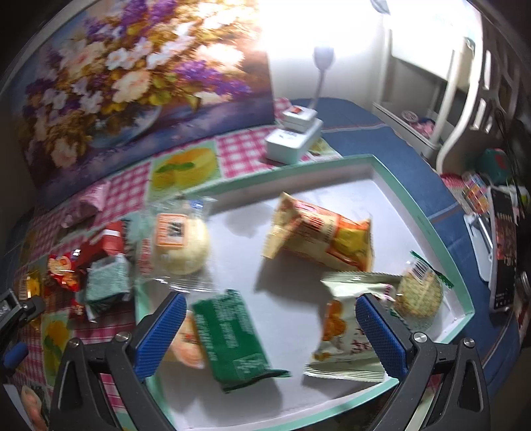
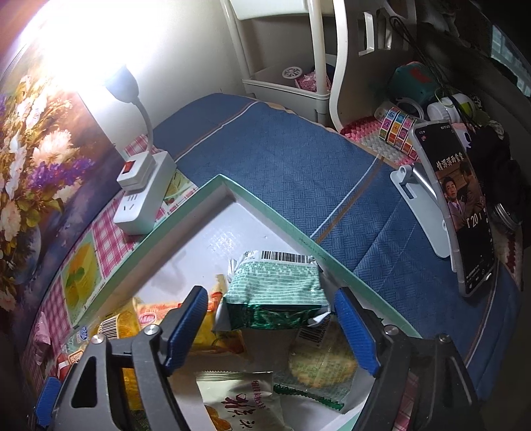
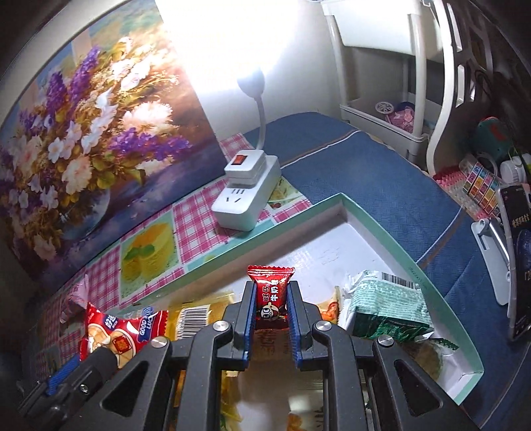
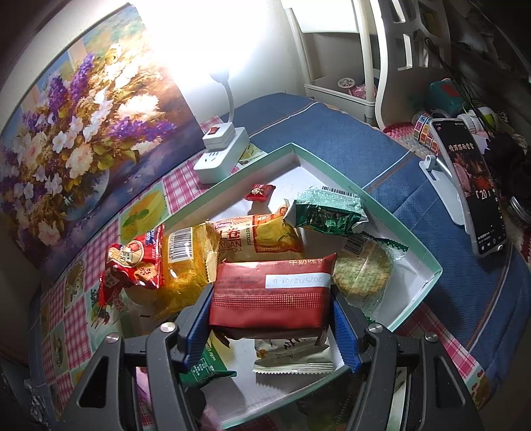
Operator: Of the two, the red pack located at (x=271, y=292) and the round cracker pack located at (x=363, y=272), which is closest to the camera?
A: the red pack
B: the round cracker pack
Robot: A
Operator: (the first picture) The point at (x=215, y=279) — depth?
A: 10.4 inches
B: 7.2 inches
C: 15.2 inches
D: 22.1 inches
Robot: B
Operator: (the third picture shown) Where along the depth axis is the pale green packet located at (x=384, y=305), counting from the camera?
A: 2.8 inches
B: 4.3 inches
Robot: B
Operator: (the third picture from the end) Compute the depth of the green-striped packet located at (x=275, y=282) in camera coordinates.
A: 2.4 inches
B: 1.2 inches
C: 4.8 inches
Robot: C
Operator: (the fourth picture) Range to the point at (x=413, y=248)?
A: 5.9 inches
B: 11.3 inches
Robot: A
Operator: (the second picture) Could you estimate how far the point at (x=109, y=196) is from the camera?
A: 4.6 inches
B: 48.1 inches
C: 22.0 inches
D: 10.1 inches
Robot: D
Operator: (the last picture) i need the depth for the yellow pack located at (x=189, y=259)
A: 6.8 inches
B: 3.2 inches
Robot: A
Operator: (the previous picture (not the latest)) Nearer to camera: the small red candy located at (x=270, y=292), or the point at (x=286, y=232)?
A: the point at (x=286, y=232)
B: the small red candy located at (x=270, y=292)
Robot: B
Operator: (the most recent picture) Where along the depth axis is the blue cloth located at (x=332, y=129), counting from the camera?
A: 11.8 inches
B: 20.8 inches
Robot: A
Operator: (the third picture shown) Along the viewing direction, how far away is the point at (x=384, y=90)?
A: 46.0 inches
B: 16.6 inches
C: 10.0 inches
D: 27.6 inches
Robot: B
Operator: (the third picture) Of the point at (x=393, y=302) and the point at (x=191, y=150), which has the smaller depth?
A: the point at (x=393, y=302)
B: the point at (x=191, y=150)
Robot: A
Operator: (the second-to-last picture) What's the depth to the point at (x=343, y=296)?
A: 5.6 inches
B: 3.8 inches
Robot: A
